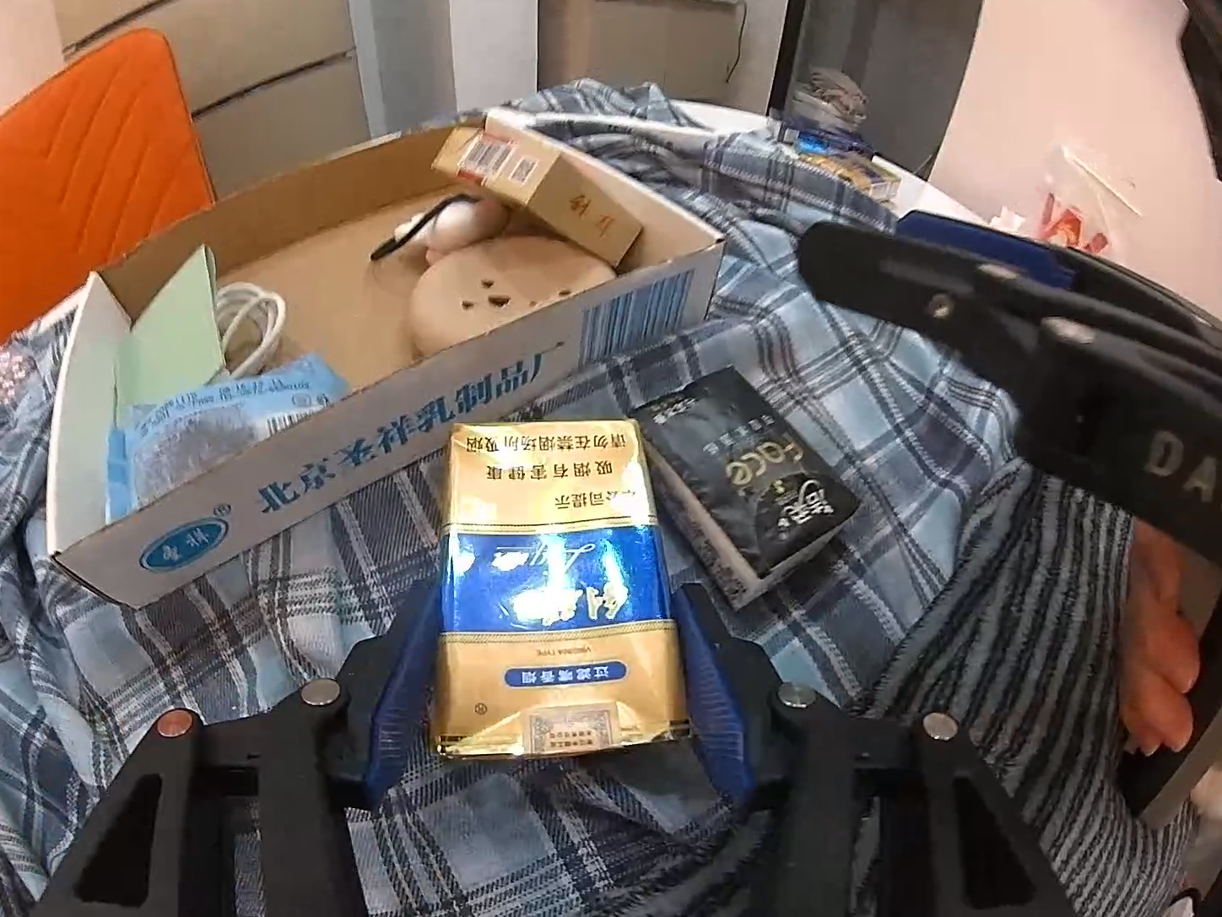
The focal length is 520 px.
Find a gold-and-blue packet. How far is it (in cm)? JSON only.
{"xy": [556, 652], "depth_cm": 10.5}
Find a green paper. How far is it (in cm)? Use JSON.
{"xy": [172, 350], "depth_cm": 15.5}
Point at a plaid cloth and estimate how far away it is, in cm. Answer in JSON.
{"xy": [608, 872], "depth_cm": 9.5}
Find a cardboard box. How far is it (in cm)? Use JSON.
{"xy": [519, 167], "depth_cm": 17.0}
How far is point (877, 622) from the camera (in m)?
0.129
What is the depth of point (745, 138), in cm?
29.0
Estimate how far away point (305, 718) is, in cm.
6.9
